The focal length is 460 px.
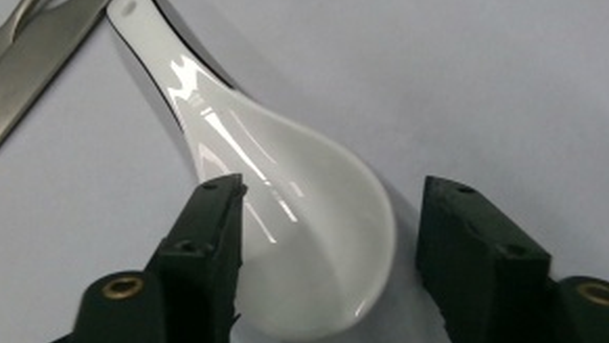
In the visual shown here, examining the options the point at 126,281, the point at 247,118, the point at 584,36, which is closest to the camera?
the point at 126,281

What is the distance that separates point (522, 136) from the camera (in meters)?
0.122

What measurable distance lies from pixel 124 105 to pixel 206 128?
0.133 feet

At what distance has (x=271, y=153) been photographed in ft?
0.338

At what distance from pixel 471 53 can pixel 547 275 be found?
0.276 feet

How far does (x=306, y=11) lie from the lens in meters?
0.146

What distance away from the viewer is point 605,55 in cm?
13.0

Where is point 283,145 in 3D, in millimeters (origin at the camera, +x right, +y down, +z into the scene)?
(-5, -6, 102)

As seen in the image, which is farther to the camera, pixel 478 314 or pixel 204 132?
pixel 204 132

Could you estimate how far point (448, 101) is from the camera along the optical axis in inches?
5.03

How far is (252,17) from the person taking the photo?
5.82 inches

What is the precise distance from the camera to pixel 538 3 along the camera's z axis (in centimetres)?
13.8

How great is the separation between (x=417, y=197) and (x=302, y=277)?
41 millimetres

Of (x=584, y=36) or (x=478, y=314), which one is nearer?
(x=478, y=314)

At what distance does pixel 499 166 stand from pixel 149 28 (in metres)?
0.111

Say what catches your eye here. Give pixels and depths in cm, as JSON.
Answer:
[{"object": "glossy white ceramic spoon", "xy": [281, 208], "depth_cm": 10.0}, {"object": "steel knife", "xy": [21, 82], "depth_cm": 14.4}]

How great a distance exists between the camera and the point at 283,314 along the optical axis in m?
0.094

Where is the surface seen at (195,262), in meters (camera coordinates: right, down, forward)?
(-0.016, 0.014, 0.067)
